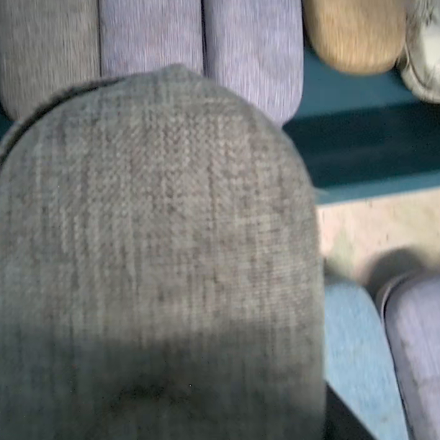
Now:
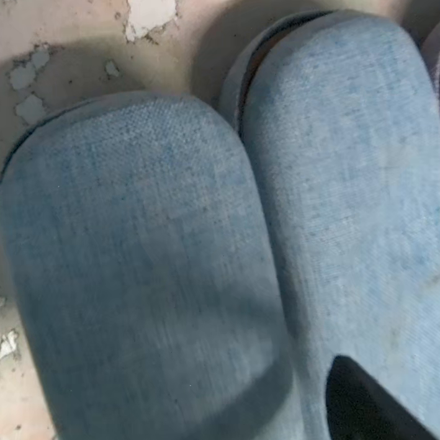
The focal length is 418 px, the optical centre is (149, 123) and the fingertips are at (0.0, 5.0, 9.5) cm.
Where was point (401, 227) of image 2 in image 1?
[364, 385]
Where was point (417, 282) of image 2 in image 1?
[374, 418]
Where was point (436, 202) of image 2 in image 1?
[382, 376]
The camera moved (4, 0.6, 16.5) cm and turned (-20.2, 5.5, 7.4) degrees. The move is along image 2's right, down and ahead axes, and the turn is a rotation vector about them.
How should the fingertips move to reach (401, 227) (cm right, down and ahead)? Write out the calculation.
Match in image 1: (364, 385)
Lens distortion: small
With the camera's turn undone = (364, 385) rotated by (20.2, -5.5, -7.4) degrees = (311, 183)
Disparity in x = 311 - 401 = -90 px
Pixels from centre = 311 - 149 = 162 px
Depth = (focal length * move right - pixels from centre * move ahead) / disparity = (418 * 4 - 162 * 16.5) / (-90) = (1672 - 2673) / (-90) = -1001 / (-90) = 11.1 cm
Right of the camera ~ 6.7 cm
Down from the camera ~ 2.6 cm
Offset = (right, down, depth) - fingertips = (6.7, 2.6, 11.1) - (0.0, 5.0, 9.5) = (6.7, -2.4, 1.6) cm
Between the fingers? no
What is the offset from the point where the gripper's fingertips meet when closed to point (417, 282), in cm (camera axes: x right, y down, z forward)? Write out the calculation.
Match in image 1: (374, 418)
Lens distortion: small
With the camera's turn undone = (374, 418) rotated by (20.2, -5.5, -7.4) degrees = (318, 206)
Disparity in x = 318 - 417 = -99 px
Pixels from centre = 318 - 149 = 169 px
Depth = (focal length * move right - pixels from centre * move ahead) / disparity = (418 * 4 - 169 * 16.5) / (-99) = (1672 - 2788.5) / (-99) = -1116.5 / (-99) = 11.3 cm
Right of the camera ~ 7.3 cm
Down from the camera ~ 4.0 cm
Offset = (right, down, depth) - fingertips = (7.3, 4.0, 11.3) - (0.0, 5.0, 9.5) = (7.3, -1.0, 1.8) cm
Between the fingers? no
